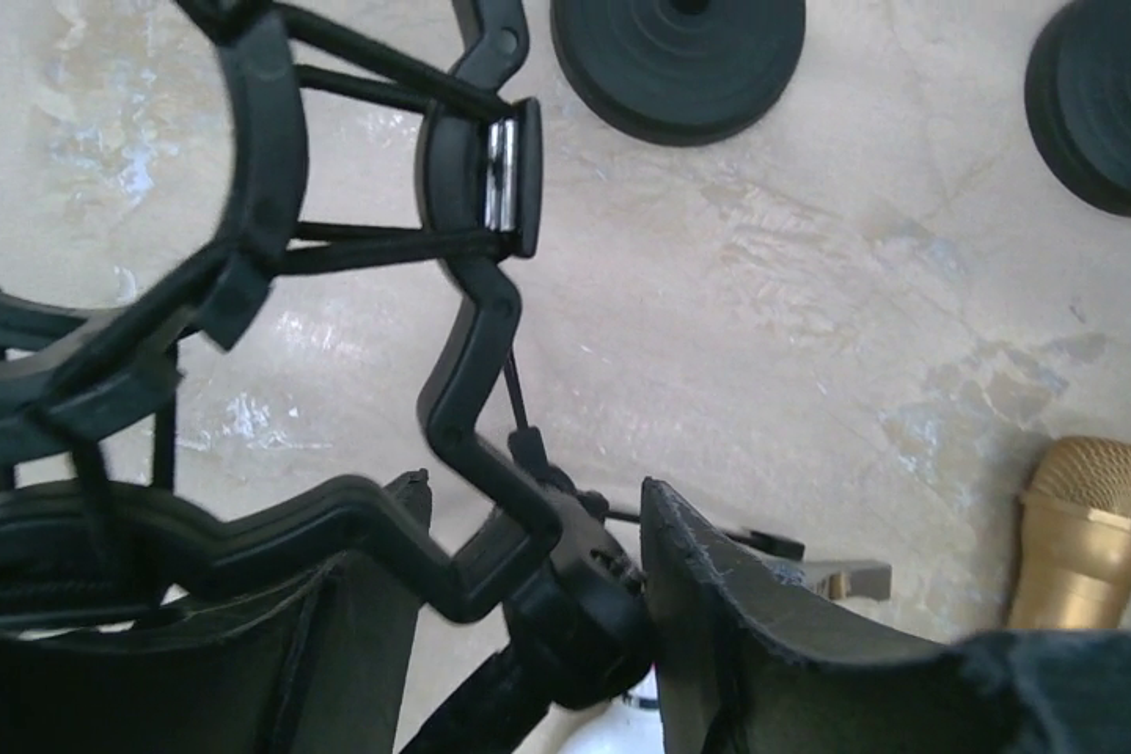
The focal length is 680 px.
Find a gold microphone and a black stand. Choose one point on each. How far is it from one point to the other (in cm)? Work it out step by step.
Gold microphone: pixel (1100, 490), depth ≈ 26.2 cm
Black stand: pixel (679, 66), depth ≈ 27.8 cm
Offset across the image ≈ 23.8 cm
Depth offset = 27.8 - 26.2 = 1.6 cm
Distance = √(offset across the image² + depth offset²) = √(23.8² + 1.6²) = 23.9 cm
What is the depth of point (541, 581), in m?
0.087
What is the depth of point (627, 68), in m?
0.277
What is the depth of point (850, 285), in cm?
29.6
